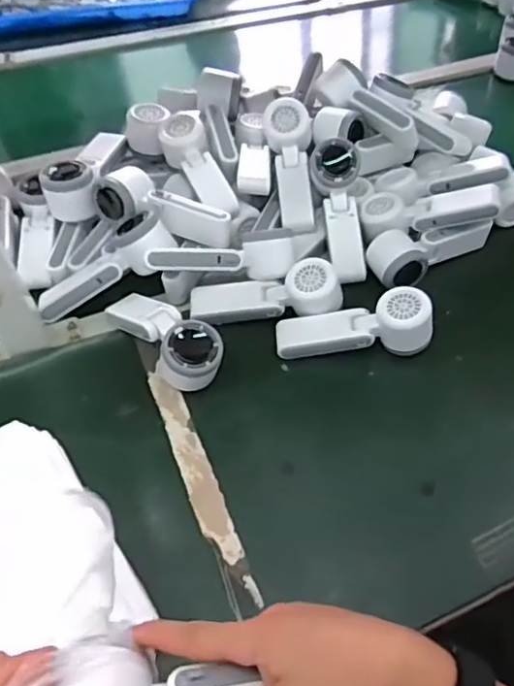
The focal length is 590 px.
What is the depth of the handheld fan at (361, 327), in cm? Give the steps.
Endpoints: (275, 325), (433, 320)
True size ≈ 17.2 cm
Apparent size = √((433 − 275)² + (325 − 320)²) = 158 px
Distance = focal length × true size / apparent size = 590 × 17.2 / 158 = 64.2 cm
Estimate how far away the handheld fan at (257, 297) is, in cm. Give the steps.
Endpoints: (189, 309), (340, 284)
True size ≈ 16.7 cm
Apparent size = √((340 − 189)² + (309 − 284)²) = 153 px
Distance = focal length × true size / apparent size = 590 × 16.7 / 153 = 64.4 cm
